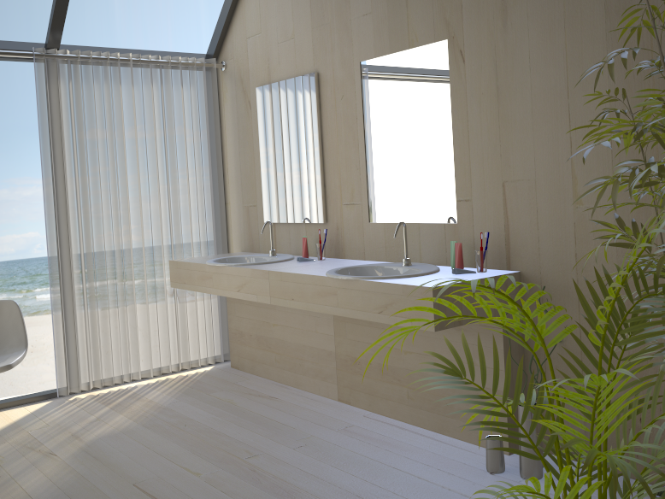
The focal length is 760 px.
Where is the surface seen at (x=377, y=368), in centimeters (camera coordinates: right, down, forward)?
(23, 61, 392)

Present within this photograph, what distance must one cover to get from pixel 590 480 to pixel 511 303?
40 centimetres

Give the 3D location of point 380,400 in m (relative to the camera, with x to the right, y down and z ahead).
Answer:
(0.25, 0.77, 3.93)

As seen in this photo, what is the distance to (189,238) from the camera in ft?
16.6

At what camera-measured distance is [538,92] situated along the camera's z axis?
10.2 ft

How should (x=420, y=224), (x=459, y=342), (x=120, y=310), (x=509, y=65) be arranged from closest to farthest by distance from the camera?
(x=509, y=65)
(x=459, y=342)
(x=420, y=224)
(x=120, y=310)

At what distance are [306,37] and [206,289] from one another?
1595 mm

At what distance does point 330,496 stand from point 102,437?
4.76 ft

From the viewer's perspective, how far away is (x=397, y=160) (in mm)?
3843

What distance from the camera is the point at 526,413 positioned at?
1752 mm

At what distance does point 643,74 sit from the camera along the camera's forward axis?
2.72 metres

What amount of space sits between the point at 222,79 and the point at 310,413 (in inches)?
95.3

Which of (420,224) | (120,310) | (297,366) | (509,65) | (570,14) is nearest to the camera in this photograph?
(570,14)

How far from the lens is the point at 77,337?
469 centimetres

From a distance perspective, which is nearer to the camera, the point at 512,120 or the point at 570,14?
the point at 570,14

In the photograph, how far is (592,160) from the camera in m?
2.93

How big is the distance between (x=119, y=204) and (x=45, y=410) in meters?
1.28

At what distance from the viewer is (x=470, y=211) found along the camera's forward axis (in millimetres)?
3475

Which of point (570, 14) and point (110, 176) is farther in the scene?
point (110, 176)

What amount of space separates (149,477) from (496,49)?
2.37 m

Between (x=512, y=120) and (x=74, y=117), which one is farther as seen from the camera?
(x=74, y=117)

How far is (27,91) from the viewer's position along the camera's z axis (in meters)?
13.9

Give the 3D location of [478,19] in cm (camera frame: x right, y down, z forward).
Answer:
(65, -103, 331)
